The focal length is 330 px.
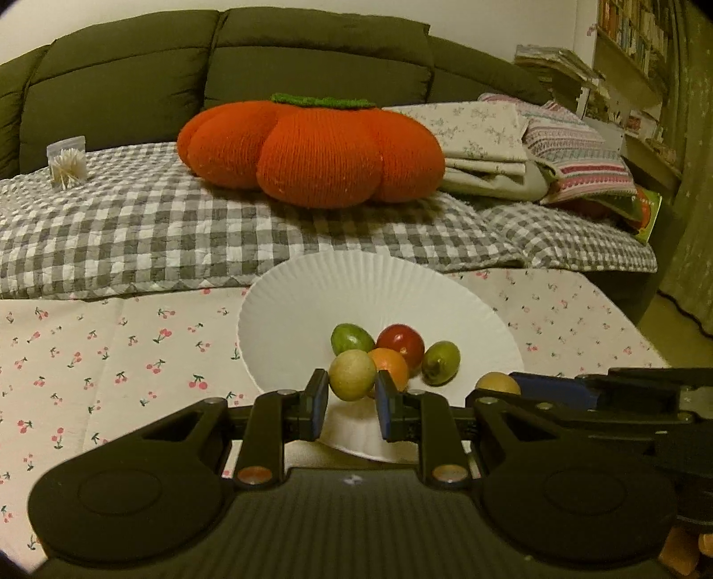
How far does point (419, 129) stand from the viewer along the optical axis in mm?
371

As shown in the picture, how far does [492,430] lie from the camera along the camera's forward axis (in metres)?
0.077

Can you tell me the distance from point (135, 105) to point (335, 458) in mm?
831

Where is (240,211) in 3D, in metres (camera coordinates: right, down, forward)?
(-0.115, -0.091, 0.322)

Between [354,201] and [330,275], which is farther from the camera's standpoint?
[354,201]

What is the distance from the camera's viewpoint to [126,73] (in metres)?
0.520

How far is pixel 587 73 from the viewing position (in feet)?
2.485

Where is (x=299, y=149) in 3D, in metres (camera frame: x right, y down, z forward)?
(-0.049, -0.140, 0.287)

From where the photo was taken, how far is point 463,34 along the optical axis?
86.3cm

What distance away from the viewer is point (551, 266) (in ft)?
1.346

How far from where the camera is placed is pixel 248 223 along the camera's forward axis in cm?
31.5

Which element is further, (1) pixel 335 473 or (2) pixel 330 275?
(2) pixel 330 275

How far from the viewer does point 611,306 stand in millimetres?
358

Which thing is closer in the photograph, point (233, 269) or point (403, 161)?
point (233, 269)

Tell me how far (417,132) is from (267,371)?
32.8 centimetres

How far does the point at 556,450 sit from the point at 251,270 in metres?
0.285

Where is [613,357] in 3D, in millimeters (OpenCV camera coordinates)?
(301, 67, 290)

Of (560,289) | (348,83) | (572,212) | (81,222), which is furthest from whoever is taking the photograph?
(348,83)

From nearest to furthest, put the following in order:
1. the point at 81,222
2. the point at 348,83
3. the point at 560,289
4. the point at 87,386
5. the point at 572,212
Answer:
the point at 87,386 < the point at 81,222 < the point at 560,289 < the point at 572,212 < the point at 348,83

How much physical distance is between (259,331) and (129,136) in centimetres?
71.4

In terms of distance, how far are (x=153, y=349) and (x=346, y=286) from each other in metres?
0.173

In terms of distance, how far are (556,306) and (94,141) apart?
972 millimetres

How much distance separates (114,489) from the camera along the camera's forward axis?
0.045m
